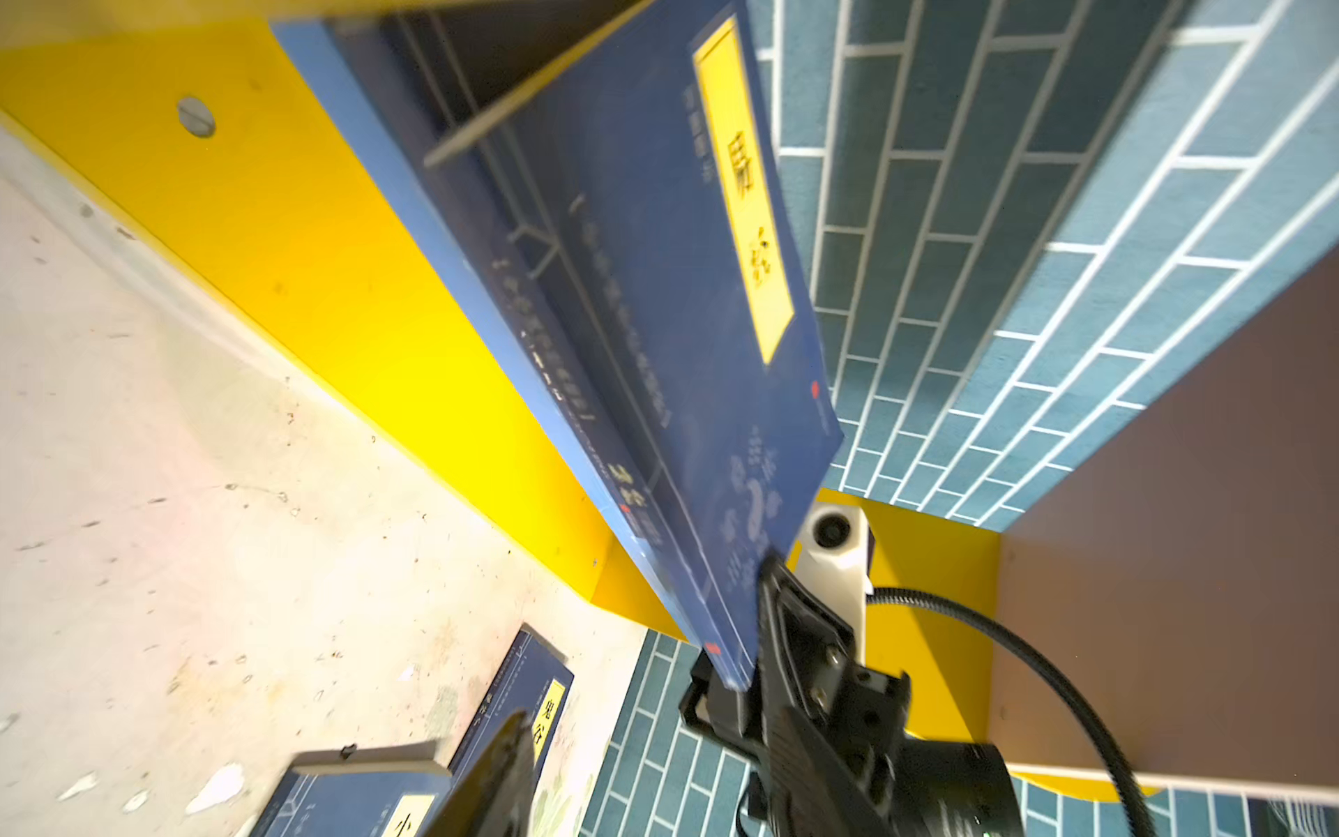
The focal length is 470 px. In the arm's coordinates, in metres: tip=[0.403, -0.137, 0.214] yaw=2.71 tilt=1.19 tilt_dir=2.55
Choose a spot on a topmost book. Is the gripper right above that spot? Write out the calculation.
Topmost book: pixel (602, 184)
Where the gripper would land: (106, 479)
Offset right in the picture ~ 0.054 m
Offset up in the picture ~ 0.082 m
Picture right, in the arm's axes = (cos(yaw), sin(yaw)) = (cos(2.71), sin(2.71)) = (-0.908, 0.418)
Picture up, in the arm's axes = (-sin(yaw), cos(yaw)) = (-0.418, -0.908)
Move = offset right * picture right + offset up * picture up = 0.054 * (-0.908, 0.418) + 0.082 * (-0.418, -0.908) = (-0.083, -0.052) m
Target = tip + move = (0.403, -0.137) + (-0.083, -0.052) = (0.320, -0.189) m
Distance to move = sqrt((-0.083)**2 + (-0.052)**2) = 0.098 m
Lined up (within 0.02 m)? 0.098 >= 0.02, so no
